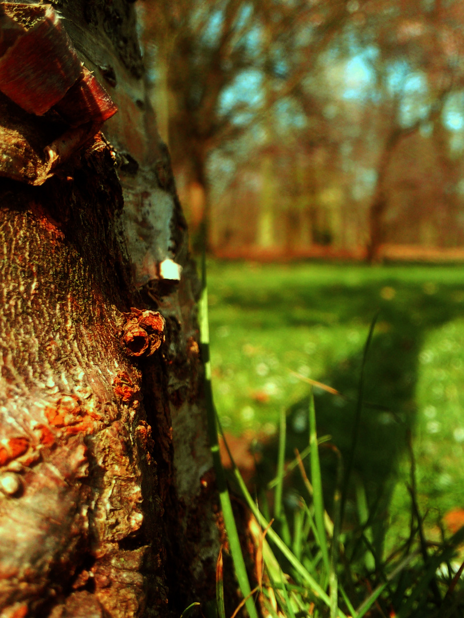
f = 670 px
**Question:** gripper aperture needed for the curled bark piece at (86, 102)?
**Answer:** The physical width of the curled bark piece at (86, 102) comes out to 2.0 centimeters.

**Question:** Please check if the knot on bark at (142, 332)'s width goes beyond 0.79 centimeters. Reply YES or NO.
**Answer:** YES

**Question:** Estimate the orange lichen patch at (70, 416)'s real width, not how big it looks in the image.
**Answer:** The width of the orange lichen patch at (70, 416) is 1.8 centimeters.

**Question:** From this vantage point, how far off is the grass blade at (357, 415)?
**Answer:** Relative to the camera, the grass blade at (357, 415) sits at a depth of 34.7 centimeters.

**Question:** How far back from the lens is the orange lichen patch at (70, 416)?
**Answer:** The orange lichen patch at (70, 416) is at a depth of 24.5 centimeters.

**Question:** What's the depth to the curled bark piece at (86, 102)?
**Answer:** The curled bark piece at (86, 102) has a depth from the camera of 24.7 centimeters.

